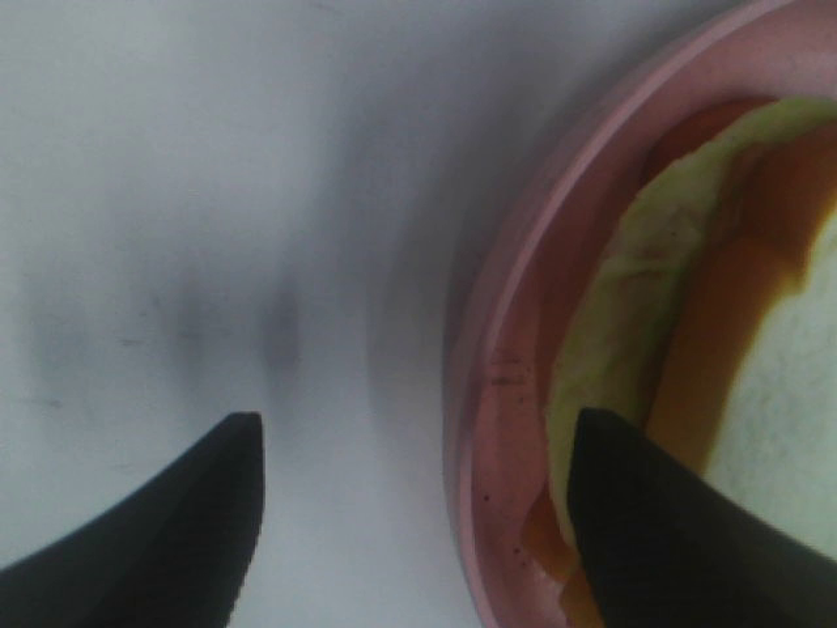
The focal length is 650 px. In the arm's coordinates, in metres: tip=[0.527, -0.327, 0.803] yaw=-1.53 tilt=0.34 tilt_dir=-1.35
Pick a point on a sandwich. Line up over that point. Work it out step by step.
Sandwich: at (733, 340)
Where the gripper would land: (355, 363)
Offset right in the picture ≈ 0.061 m
Offset up in the picture ≈ 0.020 m
Picture right, in the arm's axes = (cos(yaw), sin(yaw)) = (cos(-1.53), sin(-1.53)) = (0.041, -0.999)
Picture up, in the arm's axes = (-sin(yaw), cos(yaw)) = (0.999, 0.041)
Move = offset right × picture right + offset up × picture up = 0.061 × (0.041, -0.999) + 0.020 × (0.999, 0.041) = (0.022, -0.060) m
Goal = tip + move = (0.527, -0.327) + (0.022, -0.060) = (0.549, -0.387) m
Distance to move = √(0.022² + (-0.060)²) = 0.064 m
Lined up to begin with (within 0.02 m)? 0.064 ≥ 0.02, so no
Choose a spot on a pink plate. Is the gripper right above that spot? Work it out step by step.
Pink plate: at (504, 380)
Where the gripper would land: (355, 363)
Offset right in the picture ≈ 0.035 m
Offset up in the picture ≈ -0.004 m
Picture right, in the arm's axes = (cos(yaw), sin(yaw)) = (cos(-1.53), sin(-1.53)) = (0.041, -0.999)
Picture up, in the arm's axes = (-sin(yaw), cos(yaw)) = (0.999, 0.041)
Move = offset right × picture right + offset up × picture up = 0.035 × (0.041, -0.999) + (-0.004) × (0.999, 0.041) = (-0.003, -0.035) m
Goal = tip + move = (0.527, -0.327) + (-0.003, -0.035) = (0.524, -0.362) m
Distance to move = √((-0.003)² + (-0.035)²) = 0.035 m
Lined up (within 0.02 m)? 0.035 ≥ 0.02, so no
